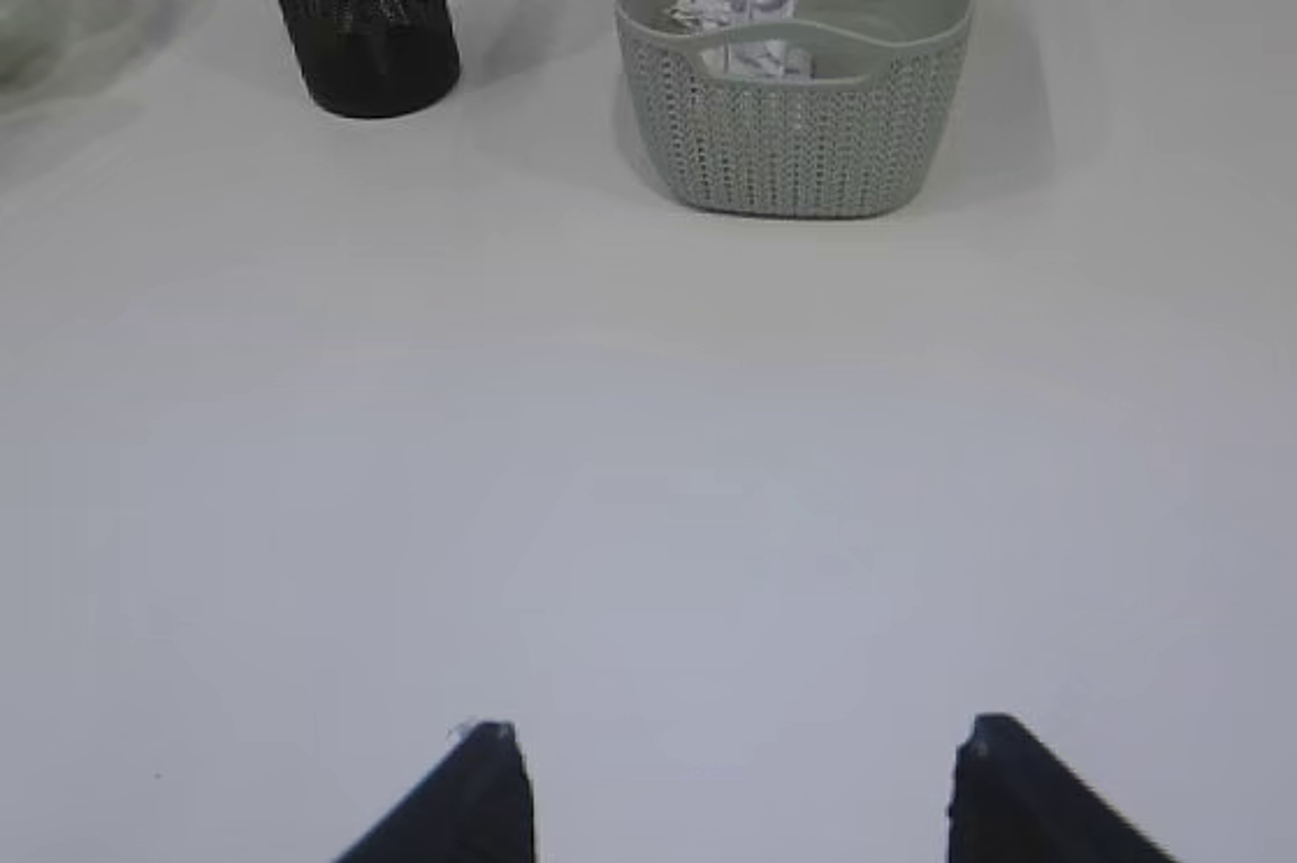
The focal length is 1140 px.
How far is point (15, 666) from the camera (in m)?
0.381
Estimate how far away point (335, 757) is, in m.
0.359
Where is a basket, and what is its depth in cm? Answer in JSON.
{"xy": [794, 128], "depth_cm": 47.5}
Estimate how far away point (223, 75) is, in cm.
60.6
